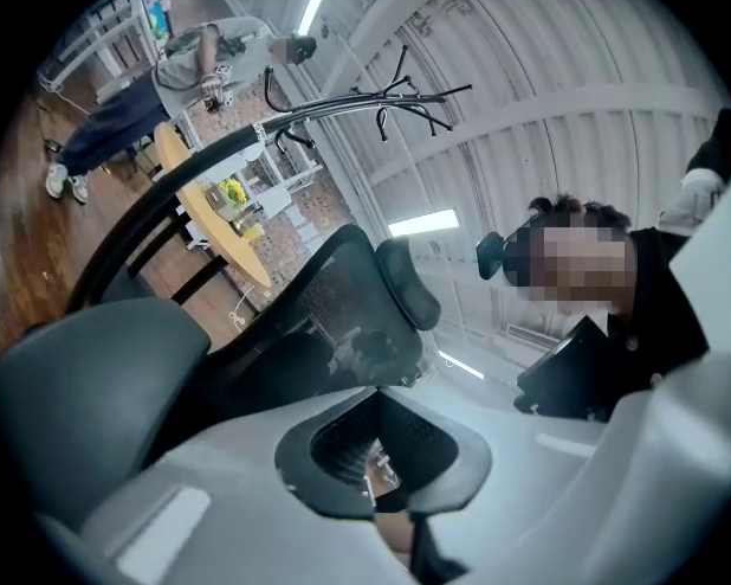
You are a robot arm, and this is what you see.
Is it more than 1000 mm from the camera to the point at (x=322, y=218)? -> yes
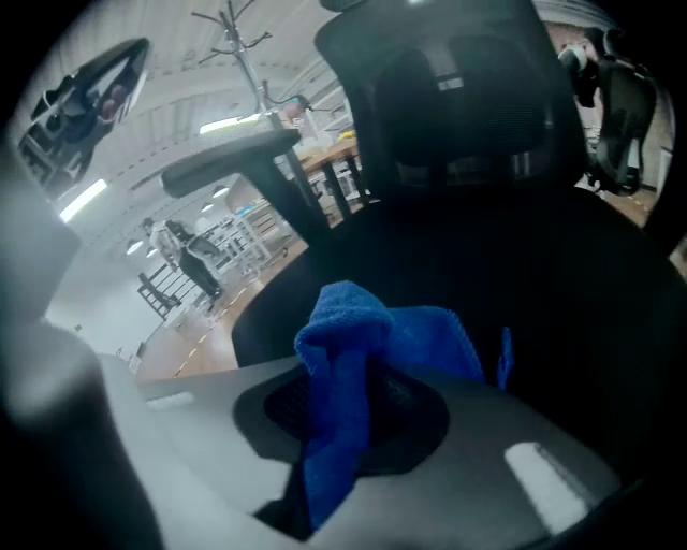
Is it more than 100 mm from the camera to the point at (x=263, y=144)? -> yes
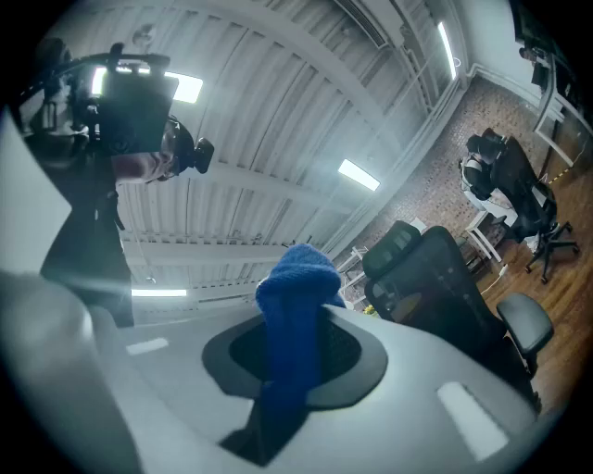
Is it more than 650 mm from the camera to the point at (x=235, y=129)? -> yes
